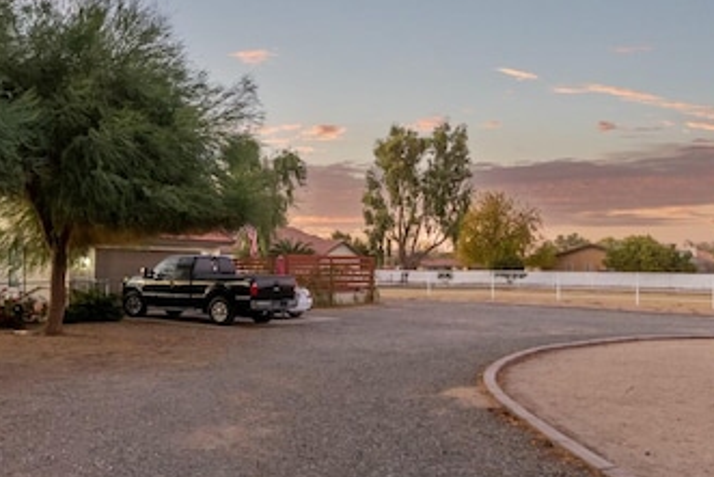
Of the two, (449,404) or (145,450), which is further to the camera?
(449,404)

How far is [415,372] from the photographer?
47.2 feet

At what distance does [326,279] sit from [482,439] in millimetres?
24661

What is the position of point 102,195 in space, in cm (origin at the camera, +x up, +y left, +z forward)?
(87, 521, 1675)

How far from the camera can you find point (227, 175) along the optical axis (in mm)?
20033

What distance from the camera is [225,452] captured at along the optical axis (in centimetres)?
823

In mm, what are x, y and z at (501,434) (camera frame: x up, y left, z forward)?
(-2083, -1500, 9529)

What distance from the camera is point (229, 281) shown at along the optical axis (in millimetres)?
23682

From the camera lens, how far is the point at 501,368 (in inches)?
590

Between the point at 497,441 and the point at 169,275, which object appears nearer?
the point at 497,441

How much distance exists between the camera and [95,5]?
17.5 meters

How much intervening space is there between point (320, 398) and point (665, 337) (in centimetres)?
1275

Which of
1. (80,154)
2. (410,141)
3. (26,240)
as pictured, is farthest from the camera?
(410,141)

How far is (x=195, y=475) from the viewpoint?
7.28 metres

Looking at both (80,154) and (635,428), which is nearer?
(635,428)

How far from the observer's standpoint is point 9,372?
1370cm

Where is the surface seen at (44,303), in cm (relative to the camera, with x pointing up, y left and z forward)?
(-196, 928, 2422)

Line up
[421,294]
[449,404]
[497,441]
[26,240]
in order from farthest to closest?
[421,294] → [26,240] → [449,404] → [497,441]

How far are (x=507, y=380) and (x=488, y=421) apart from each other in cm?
343

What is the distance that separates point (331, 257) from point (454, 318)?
8999 mm

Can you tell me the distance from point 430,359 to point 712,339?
8.81 m

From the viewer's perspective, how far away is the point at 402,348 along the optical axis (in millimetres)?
18001

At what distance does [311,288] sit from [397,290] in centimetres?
1286
